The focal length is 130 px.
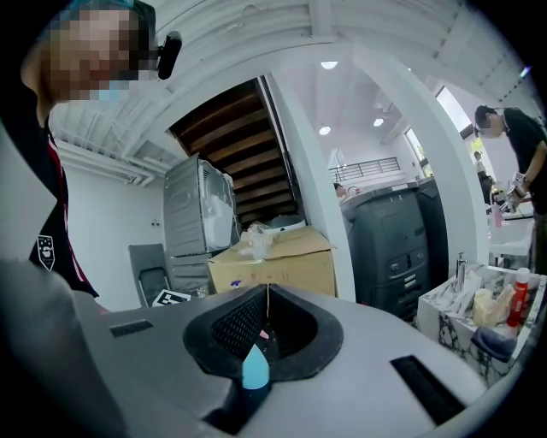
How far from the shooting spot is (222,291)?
52.4cm

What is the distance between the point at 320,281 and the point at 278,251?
0.655 ft

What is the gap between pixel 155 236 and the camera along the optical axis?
6.195 ft

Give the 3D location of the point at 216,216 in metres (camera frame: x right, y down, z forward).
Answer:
(-0.471, -0.017, 1.020)

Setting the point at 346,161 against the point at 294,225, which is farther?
the point at 346,161

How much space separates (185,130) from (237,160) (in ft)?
2.73

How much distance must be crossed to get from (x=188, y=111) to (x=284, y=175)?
152.9cm

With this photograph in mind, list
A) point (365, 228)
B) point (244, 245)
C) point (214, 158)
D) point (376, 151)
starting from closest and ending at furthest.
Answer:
1. point (365, 228)
2. point (244, 245)
3. point (214, 158)
4. point (376, 151)

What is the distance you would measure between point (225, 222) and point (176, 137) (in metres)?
1.41

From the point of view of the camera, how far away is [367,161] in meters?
4.58

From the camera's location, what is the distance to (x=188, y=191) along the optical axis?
93.5 centimetres

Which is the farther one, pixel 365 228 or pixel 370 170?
pixel 370 170

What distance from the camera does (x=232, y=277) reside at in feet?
1.65

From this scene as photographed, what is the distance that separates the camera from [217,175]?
3.881ft

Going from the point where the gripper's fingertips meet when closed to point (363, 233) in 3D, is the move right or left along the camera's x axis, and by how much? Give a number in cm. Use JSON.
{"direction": "right", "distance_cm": 58.3}

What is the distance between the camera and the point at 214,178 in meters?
1.12

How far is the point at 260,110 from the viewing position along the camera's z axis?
130.2 centimetres

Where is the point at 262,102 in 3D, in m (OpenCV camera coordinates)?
(-0.120, -1.317, 1.172)

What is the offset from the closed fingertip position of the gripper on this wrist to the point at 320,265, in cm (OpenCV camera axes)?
(16.6, 10.6, 29.7)

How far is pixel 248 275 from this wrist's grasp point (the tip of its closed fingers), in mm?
415

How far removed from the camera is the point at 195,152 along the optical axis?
1.53 metres

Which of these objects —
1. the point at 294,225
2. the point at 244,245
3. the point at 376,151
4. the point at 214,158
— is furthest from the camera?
the point at 376,151

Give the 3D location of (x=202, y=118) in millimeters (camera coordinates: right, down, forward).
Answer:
(-866, -1212, 1219)

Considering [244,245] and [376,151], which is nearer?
[244,245]

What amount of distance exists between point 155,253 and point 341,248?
2.61 m

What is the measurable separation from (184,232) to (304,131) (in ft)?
3.75

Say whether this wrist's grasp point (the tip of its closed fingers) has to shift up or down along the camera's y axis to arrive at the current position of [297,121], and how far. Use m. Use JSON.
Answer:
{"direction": "up", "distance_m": 0.690}
